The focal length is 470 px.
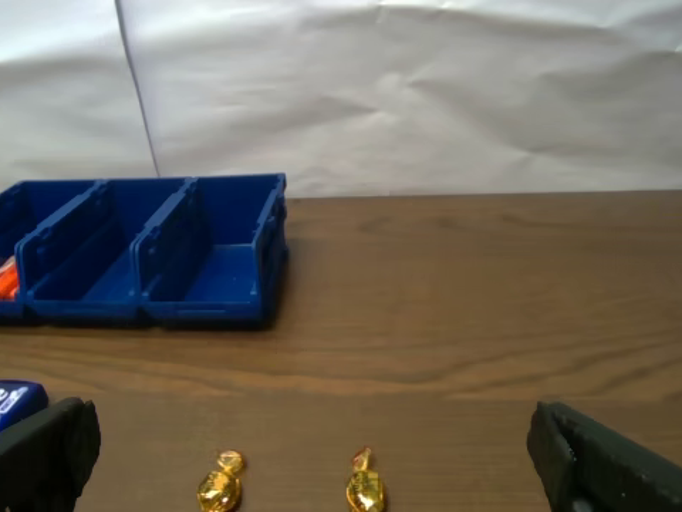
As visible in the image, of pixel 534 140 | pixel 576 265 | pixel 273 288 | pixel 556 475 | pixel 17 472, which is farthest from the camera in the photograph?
pixel 534 140

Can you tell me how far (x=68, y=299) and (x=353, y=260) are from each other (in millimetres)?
265

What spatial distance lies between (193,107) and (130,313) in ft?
0.96

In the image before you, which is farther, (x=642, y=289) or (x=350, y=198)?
(x=350, y=198)

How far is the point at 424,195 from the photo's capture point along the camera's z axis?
1.955 ft

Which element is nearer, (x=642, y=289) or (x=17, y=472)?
(x=17, y=472)

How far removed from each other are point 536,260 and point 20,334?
0.47 meters

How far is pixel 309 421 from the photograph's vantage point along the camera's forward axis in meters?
0.30

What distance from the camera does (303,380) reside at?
0.33m

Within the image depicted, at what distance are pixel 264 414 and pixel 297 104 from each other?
0.37 metres

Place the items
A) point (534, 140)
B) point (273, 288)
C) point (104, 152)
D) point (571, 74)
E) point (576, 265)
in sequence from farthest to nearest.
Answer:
point (104, 152)
point (534, 140)
point (571, 74)
point (576, 265)
point (273, 288)

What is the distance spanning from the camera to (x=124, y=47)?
1.709 feet

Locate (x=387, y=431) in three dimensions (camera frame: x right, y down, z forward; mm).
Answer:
(29, 110, 292)

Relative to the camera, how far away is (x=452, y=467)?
269mm

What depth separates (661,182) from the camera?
57.6 centimetres

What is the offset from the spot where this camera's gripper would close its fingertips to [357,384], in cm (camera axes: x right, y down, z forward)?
(1.6, 5.9, 22.8)

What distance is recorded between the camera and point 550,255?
1.536 ft

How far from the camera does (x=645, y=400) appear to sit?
0.31m

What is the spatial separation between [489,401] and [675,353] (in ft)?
0.49

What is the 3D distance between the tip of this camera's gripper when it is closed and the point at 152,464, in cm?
22.8

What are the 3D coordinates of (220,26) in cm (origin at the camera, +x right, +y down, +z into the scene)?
(-13.2, -25.2, 50.5)

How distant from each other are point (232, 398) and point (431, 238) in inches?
11.06

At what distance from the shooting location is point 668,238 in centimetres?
48.7

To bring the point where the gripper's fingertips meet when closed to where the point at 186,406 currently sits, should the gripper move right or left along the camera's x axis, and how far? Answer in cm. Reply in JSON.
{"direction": "left", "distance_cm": 10.2}

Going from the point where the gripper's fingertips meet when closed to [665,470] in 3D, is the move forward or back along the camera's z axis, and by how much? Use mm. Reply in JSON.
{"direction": "back", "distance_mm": 29}

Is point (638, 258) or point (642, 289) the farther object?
point (638, 258)

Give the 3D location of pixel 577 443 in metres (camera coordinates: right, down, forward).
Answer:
(0.042, 0.033, 0.084)
